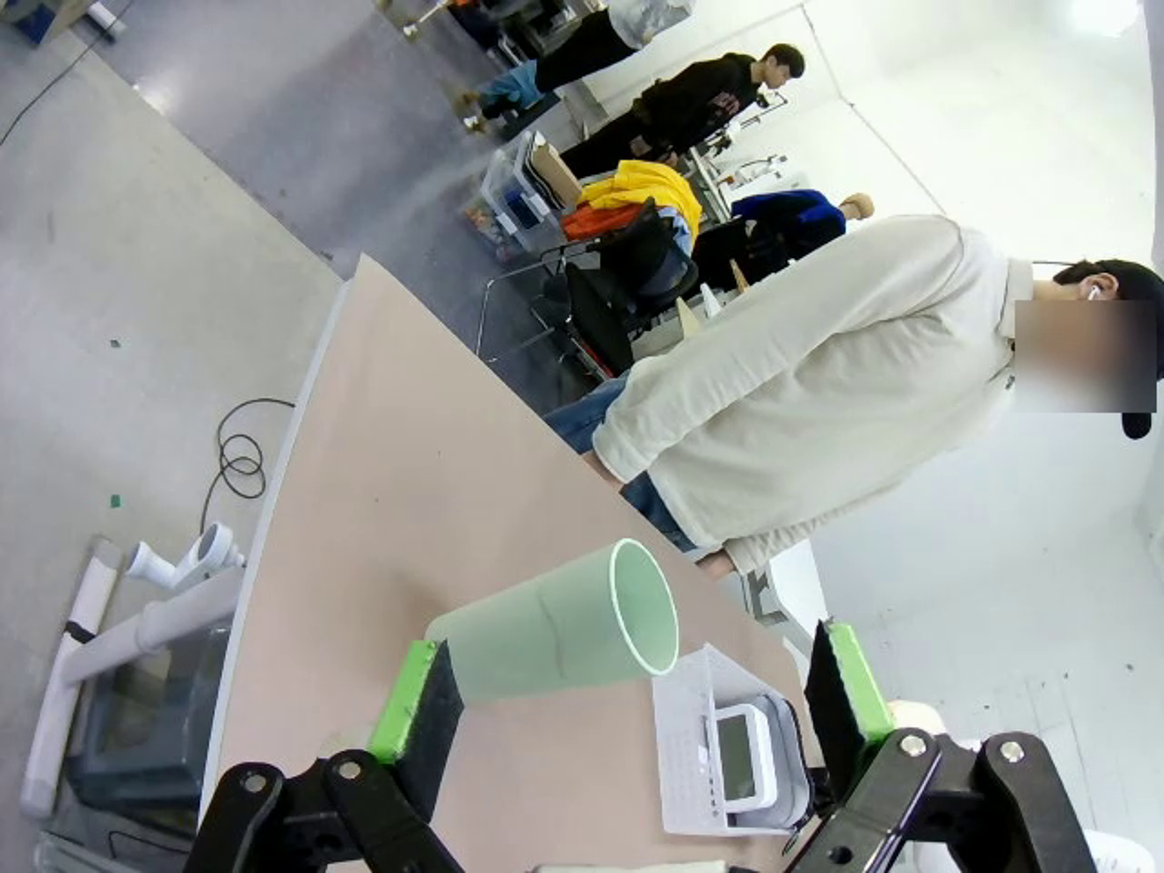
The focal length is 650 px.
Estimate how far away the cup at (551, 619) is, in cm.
41.3
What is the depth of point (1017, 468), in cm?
306.1
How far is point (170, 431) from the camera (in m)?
1.17
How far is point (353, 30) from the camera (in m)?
2.38
